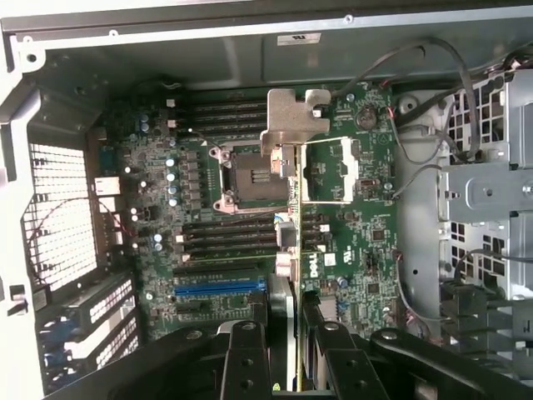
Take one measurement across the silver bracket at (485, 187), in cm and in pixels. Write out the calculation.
Physical size: about 4.7 cm
Opposite edges: (485, 163), (485, 220)
Apparent size = 220 - 163 = 57 px
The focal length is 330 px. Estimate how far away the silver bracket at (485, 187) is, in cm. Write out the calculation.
Distance from the camera = focal length * physical size / apparent size = 330 * 4.7 / 57 = 27.2 cm
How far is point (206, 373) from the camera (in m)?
0.096
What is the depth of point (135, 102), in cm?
33.8
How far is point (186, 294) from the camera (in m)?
0.347
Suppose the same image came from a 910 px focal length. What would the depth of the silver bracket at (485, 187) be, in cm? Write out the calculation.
Distance from the camera = focal length * physical size / apparent size = 910 * 4.7 / 57 = 75.0 cm
